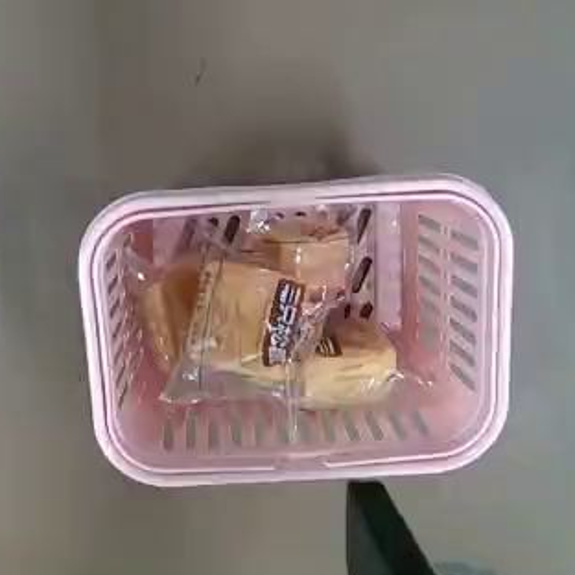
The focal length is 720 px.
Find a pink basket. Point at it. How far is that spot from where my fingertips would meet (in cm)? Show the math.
Where the fingertips would meet: pixel (145, 487), depth ≈ 15.6 cm
Pink basket: pixel (118, 400), depth ≈ 48.9 cm
Ahead = object depth - fingertip depth = 48.9 - 15.6 = 33.3 cm
Right of the fingertips ≈ -3.6 cm
Down from the fingertips ≈ 5.7 cm
Total distance = √(ahead² + right² + down²) = √(33.3² + (-3.6)² + 5.7²) = 34.0 cm
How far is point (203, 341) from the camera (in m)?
0.496
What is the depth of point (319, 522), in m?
0.653
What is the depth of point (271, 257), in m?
0.524
